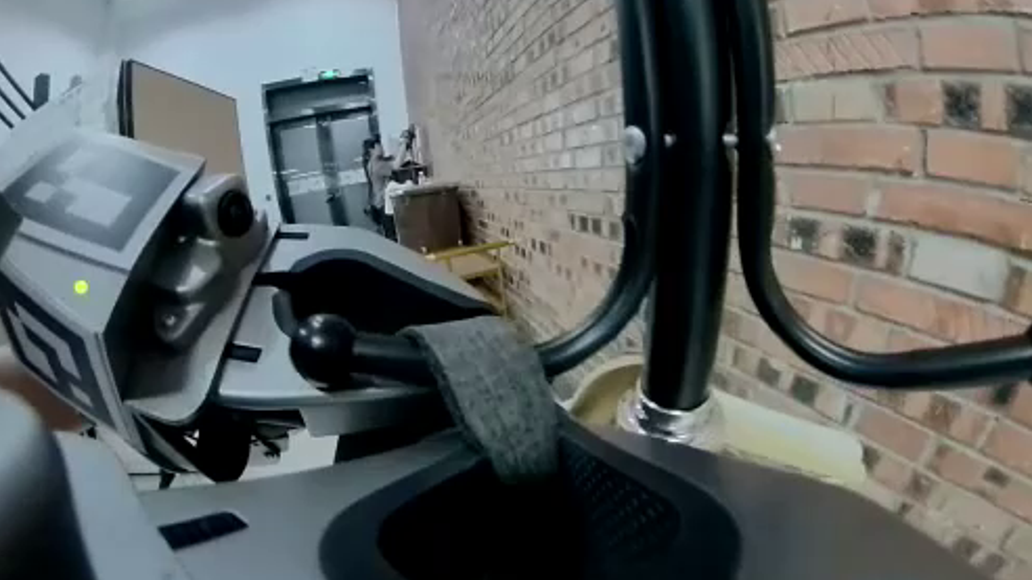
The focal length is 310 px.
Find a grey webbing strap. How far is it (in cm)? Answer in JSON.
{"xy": [492, 382], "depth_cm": 9.7}
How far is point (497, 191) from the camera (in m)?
1.459
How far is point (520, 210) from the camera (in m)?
1.258
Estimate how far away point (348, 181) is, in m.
4.480
